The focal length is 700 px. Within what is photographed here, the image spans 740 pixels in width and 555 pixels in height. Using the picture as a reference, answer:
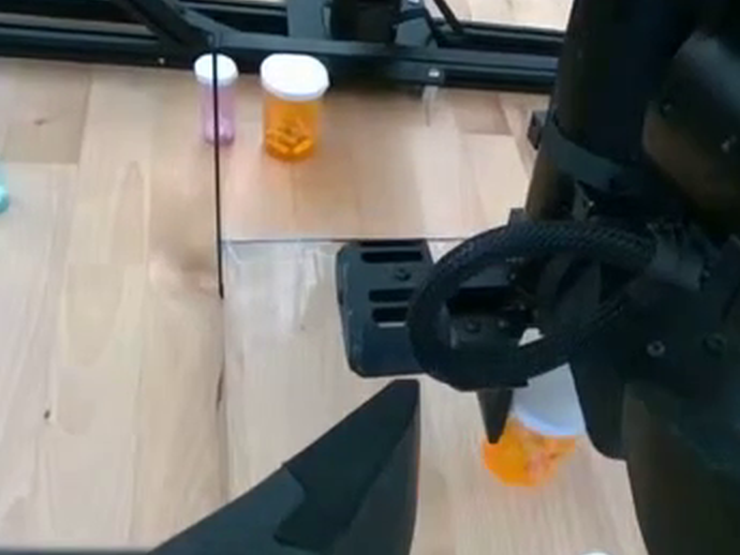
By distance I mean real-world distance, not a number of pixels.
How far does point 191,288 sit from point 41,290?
3.33 inches

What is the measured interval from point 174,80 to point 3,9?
142 millimetres

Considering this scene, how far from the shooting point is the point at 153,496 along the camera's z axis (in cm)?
36.7

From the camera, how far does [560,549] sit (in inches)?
12.95

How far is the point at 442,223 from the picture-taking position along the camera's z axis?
0.515m

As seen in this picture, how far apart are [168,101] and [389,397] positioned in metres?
0.502

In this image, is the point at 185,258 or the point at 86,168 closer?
the point at 185,258

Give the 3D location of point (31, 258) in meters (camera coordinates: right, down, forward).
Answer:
(-0.204, -0.011, 0.450)

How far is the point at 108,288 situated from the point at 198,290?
0.052 metres

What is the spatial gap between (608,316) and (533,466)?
0.575 ft

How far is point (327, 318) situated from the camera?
0.397 metres

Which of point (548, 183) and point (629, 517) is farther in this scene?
point (629, 517)

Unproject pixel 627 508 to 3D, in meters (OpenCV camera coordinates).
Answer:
(0.134, 0.121, 0.346)

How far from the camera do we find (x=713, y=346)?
16.4cm

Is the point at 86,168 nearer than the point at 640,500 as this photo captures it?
No

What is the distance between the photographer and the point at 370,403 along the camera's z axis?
0.326 feet

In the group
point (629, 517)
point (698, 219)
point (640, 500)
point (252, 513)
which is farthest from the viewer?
point (629, 517)

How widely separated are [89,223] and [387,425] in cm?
42.6

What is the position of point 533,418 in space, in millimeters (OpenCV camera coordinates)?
(70, 61, 291)

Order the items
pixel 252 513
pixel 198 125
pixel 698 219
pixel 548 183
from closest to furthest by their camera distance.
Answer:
pixel 252 513 → pixel 698 219 → pixel 548 183 → pixel 198 125

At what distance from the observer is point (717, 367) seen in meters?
0.167

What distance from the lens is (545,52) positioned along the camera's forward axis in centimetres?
65.8

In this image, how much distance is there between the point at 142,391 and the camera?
40.4 cm
